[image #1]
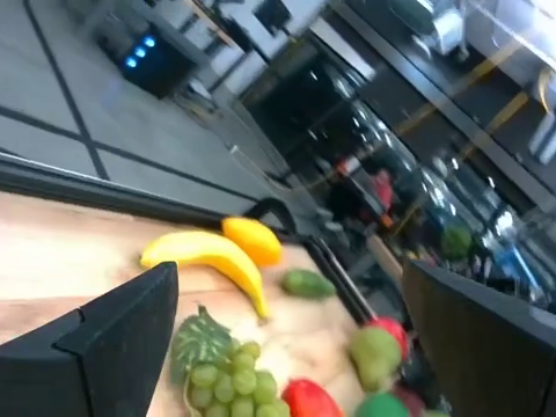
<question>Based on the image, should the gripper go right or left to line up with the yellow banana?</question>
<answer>left</answer>
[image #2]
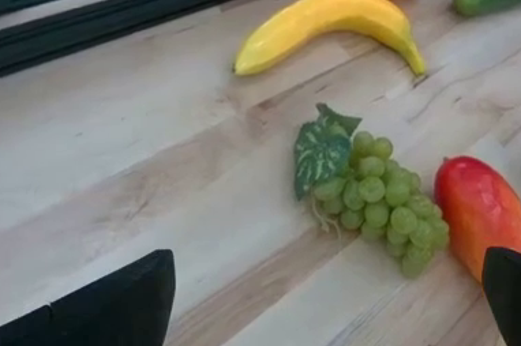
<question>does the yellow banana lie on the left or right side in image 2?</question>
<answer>right</answer>
